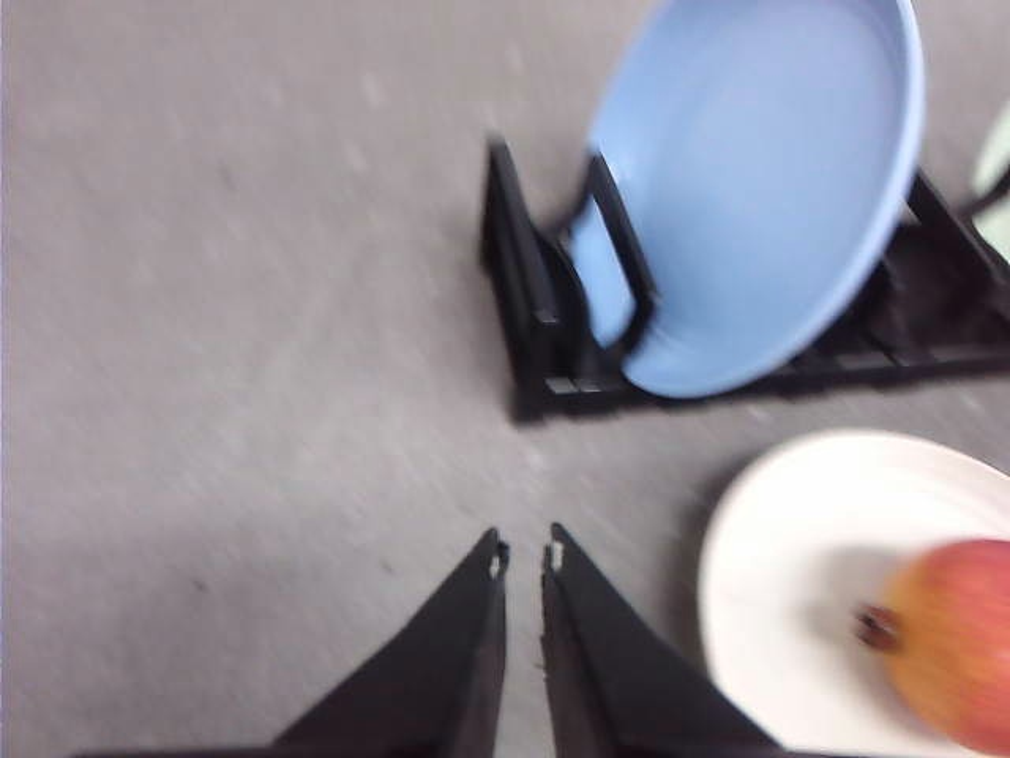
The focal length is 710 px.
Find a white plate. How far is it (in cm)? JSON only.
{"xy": [789, 545], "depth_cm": 33.1}
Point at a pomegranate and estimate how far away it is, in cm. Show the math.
Pixel: (955, 645)
Edges: (933, 548), (933, 727)
Size in the image = 727 - 548 = 179 px
Physical size ≈ 6.5 cm
Depth = focal length × physical size / size in the image = 710 × 6.5 / 179 = 25.8 cm
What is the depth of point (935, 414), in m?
0.40
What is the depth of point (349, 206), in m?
0.44
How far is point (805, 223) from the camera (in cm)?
29.5
